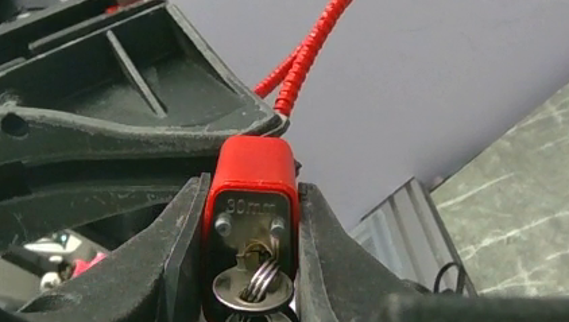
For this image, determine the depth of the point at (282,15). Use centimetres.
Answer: 65.3cm
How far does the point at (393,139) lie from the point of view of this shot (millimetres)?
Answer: 752mm
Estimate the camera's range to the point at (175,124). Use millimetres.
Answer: 171mm
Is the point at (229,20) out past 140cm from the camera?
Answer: No
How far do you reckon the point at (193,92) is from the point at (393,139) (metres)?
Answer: 0.594m
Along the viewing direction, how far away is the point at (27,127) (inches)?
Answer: 7.0in
